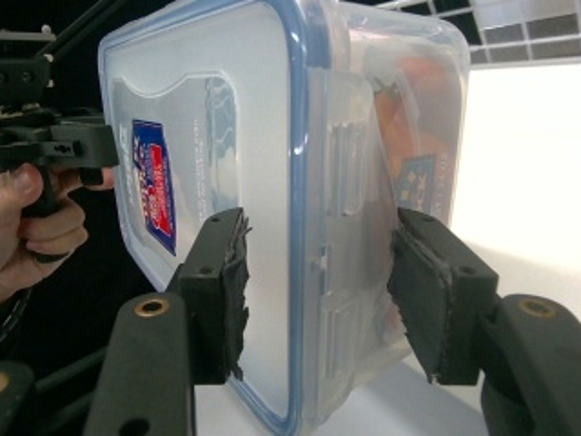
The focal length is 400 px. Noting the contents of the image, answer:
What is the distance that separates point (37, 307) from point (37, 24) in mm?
772

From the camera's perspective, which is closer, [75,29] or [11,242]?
[11,242]

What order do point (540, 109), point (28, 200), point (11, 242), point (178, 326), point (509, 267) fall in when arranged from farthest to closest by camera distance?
1. point (540, 109)
2. point (509, 267)
3. point (11, 242)
4. point (28, 200)
5. point (178, 326)

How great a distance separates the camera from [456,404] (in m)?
0.316

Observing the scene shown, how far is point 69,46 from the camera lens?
3.184 ft

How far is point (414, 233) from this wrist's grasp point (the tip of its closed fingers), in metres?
0.031

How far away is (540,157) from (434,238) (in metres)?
0.416

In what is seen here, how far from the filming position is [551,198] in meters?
0.386

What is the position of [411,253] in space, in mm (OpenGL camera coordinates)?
(27, -8, -88)

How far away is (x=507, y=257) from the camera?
36.2cm

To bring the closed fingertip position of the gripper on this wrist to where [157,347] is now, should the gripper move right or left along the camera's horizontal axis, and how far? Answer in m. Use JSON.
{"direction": "left", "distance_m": 0.027}

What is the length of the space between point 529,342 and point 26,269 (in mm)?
334

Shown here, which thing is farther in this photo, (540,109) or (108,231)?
(108,231)

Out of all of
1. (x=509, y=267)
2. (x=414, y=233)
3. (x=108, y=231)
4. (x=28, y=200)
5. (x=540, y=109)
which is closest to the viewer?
(x=414, y=233)

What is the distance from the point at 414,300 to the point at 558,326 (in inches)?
1.07

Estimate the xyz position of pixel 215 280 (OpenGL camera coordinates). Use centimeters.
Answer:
(-1.4, -1.1, -7.1)

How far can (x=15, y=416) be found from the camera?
0.047 m

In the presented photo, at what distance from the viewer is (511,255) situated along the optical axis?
36.1cm

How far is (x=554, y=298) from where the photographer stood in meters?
0.316

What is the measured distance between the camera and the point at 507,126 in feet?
1.541

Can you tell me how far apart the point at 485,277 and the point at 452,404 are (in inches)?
11.79

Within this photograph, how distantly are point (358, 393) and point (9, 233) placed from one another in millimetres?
315

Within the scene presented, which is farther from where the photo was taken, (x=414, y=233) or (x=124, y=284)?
(x=124, y=284)

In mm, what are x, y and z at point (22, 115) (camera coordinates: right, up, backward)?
(-178, 68, -258)

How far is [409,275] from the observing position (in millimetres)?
88

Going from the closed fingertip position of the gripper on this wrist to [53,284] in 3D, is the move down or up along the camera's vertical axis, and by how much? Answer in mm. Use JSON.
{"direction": "down", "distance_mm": 191}

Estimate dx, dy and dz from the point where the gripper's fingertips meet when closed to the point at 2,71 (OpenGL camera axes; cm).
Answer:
(-19.1, 10.0, -13.4)
